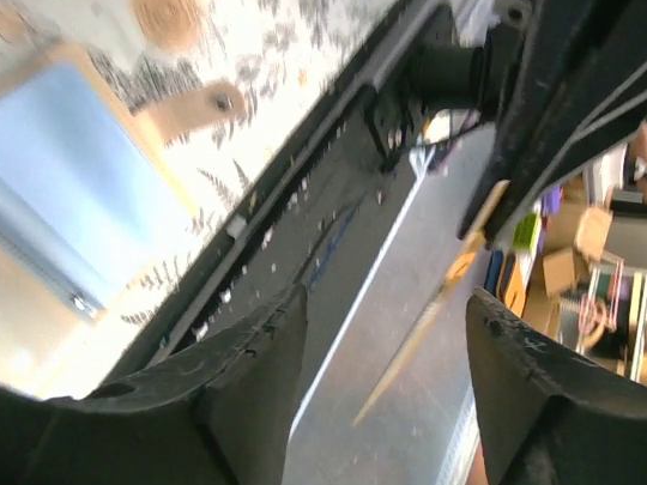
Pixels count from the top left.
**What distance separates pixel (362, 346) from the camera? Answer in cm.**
That's 46.2 centimeters.

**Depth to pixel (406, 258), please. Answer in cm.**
51.3 centimeters, roughly.

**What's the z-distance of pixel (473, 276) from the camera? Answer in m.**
The depth is 0.685 meters.

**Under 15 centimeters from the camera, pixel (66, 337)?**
no

